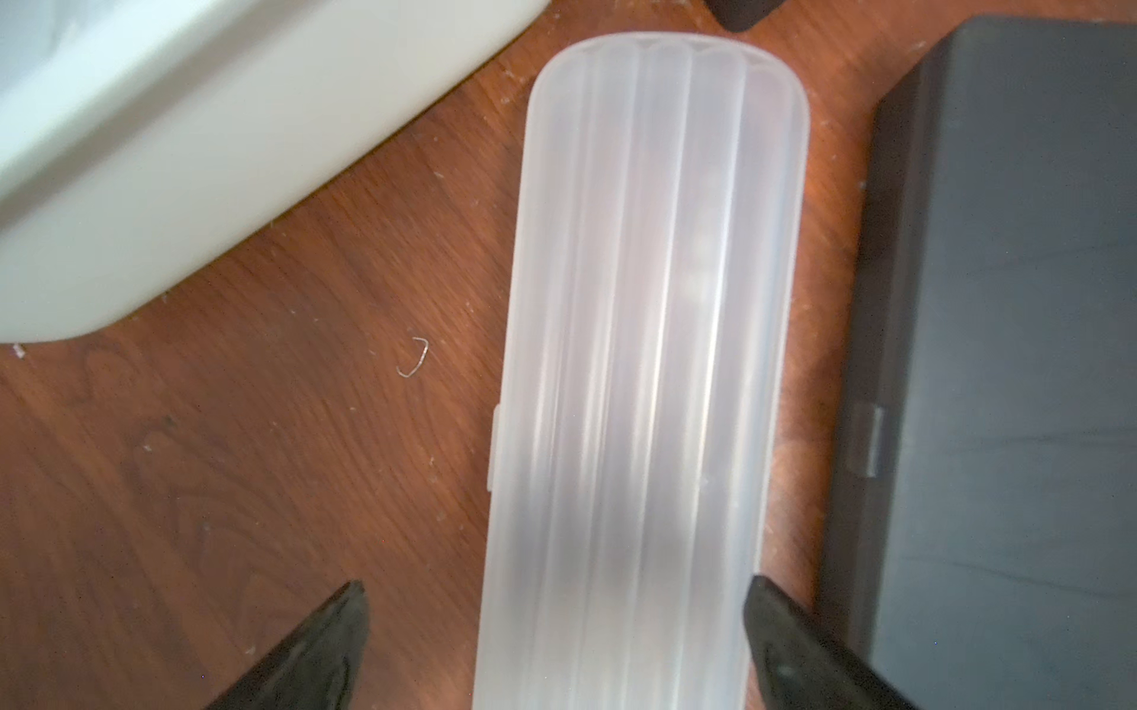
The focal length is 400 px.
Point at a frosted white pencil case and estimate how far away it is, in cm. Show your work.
Position in the image: (641, 344)
Edge pixels: (503, 363), (778, 393)
Span in the image = sqrt((778 - 503)^2 + (393 - 363)^2) = 277 px
True span: about 8.3 cm
Depth = focal length * true span / span in the image = 400 * 8.3 / 277 = 12.0 cm
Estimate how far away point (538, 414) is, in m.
0.123
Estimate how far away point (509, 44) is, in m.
0.127
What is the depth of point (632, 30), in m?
0.123
